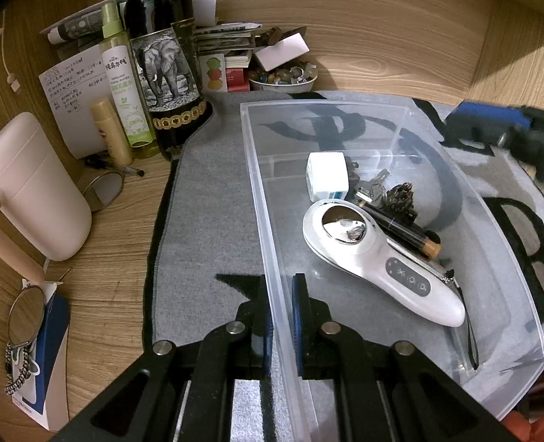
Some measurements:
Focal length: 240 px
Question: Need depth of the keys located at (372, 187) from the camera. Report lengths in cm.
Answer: 21.8 centimetres

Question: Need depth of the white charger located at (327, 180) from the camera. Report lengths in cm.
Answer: 18.4 centimetres

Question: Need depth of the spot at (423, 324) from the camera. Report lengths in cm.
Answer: 14.4 centimetres

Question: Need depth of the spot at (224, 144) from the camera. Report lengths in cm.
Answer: 25.8 centimetres

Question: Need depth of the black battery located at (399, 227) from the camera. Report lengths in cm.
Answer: 16.2 centimetres

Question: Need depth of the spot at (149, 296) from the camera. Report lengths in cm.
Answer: 16.9 centimetres

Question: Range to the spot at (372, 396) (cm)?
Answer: 4.5 centimetres

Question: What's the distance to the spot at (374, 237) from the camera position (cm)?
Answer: 14.8 centimetres

